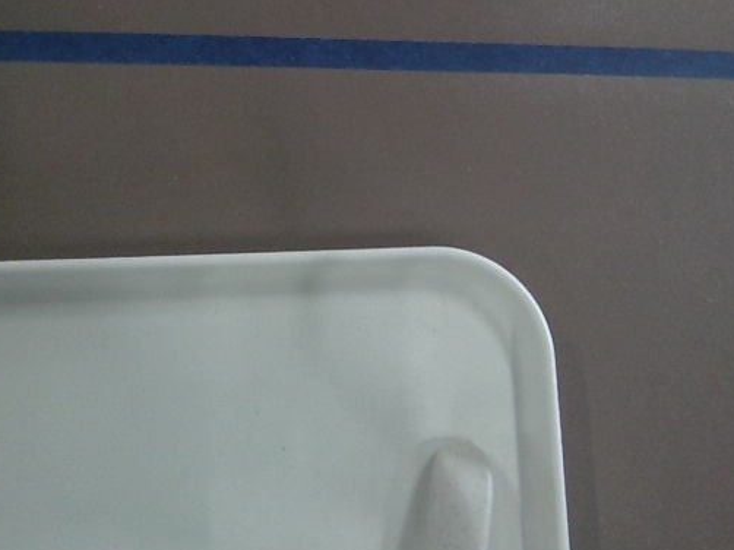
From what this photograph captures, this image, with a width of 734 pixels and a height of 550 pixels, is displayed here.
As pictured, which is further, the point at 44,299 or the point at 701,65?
the point at 701,65

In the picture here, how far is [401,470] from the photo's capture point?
0.20 metres

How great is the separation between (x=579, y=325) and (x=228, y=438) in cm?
11.1

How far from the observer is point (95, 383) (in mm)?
195

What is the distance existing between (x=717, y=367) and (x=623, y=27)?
115 mm

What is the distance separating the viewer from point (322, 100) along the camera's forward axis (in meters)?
0.21

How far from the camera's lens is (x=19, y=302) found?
19.5cm

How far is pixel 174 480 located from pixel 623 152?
17.0 cm

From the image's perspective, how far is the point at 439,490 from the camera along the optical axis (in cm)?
19.9

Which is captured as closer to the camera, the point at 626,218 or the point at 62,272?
the point at 62,272

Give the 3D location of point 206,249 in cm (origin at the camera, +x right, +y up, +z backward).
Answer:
(-4.8, 0.8, -20.4)

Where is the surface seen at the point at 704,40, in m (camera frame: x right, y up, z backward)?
(0.113, 0.079, -0.224)

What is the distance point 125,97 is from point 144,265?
54mm

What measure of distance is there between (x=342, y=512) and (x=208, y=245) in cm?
8.7

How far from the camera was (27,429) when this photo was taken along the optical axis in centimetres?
19.2

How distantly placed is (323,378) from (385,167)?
67mm

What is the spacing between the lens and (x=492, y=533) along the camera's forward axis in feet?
0.66

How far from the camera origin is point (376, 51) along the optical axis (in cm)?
21.4

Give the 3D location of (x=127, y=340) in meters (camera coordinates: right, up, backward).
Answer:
(-0.069, -0.019, -0.197)

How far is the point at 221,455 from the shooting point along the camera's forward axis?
0.20 m

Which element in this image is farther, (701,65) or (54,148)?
(701,65)
